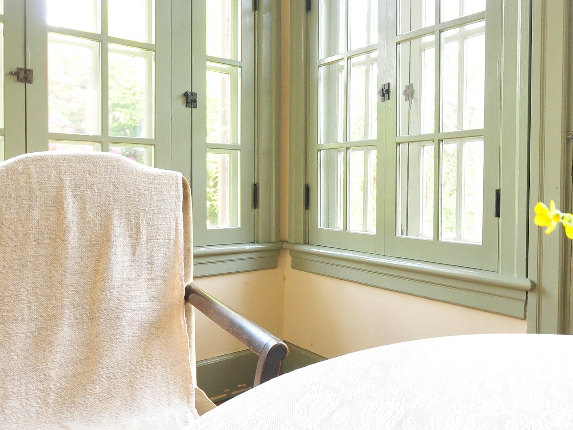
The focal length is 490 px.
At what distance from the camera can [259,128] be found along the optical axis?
7.95 ft

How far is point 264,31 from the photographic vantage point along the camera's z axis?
2396 mm

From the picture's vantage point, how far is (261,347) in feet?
3.25

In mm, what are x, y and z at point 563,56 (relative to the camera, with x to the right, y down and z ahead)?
(802, -462, 1272)

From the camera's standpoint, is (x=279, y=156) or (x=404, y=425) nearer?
(x=404, y=425)

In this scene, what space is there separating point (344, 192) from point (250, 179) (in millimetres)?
482

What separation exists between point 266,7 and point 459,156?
1.29 metres

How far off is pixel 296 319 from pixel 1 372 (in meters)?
1.39

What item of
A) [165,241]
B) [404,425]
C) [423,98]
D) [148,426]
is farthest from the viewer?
[423,98]

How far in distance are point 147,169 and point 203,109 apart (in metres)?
0.90

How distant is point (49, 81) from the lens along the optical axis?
2.00 metres

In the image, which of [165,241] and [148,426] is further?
[165,241]

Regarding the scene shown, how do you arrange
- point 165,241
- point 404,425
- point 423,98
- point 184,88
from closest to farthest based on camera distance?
point 404,425 → point 165,241 → point 423,98 → point 184,88

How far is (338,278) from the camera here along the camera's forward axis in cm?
217

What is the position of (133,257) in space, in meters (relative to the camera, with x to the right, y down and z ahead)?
(-0.36, 0.10, 1.36)

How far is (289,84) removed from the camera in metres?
2.42

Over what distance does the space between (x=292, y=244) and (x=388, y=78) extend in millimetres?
938

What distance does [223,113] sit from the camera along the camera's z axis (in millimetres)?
2378

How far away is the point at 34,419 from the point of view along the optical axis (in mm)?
1203

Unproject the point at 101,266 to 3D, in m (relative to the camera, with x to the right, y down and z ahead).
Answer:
(-0.43, 0.12, 1.32)

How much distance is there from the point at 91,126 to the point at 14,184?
81 cm

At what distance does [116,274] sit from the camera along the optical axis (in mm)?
1324

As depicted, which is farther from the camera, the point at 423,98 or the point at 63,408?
the point at 423,98
